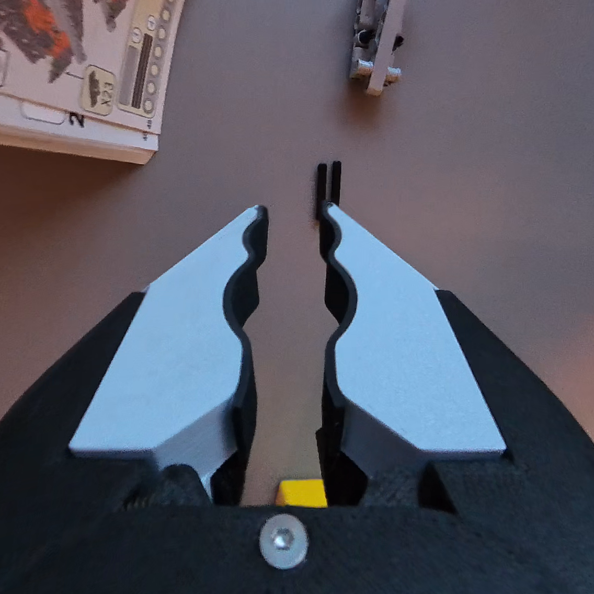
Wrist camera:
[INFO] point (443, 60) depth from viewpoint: 0.23 metres
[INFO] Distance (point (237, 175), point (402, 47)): 0.12 metres
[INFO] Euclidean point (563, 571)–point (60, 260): 0.22 metres
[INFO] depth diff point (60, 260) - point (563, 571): 0.15 metres
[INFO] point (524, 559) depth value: 0.05 metres
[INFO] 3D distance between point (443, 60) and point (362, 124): 0.06 metres
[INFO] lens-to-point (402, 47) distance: 0.22 metres
